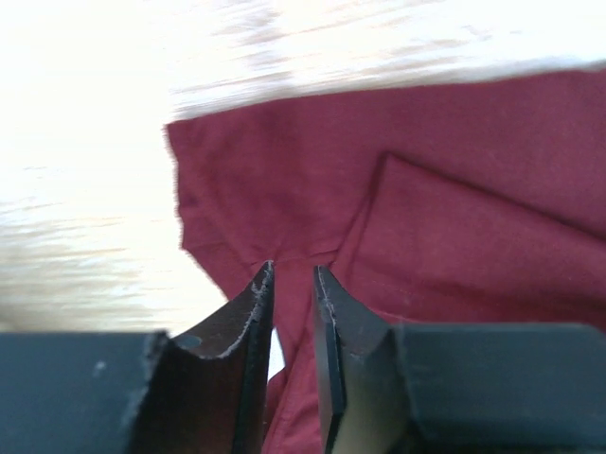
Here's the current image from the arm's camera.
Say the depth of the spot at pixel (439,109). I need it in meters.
0.158
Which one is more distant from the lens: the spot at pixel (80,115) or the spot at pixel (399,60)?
spot at pixel (80,115)
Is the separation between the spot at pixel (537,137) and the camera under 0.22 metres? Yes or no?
Yes
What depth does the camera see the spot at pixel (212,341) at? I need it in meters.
0.076
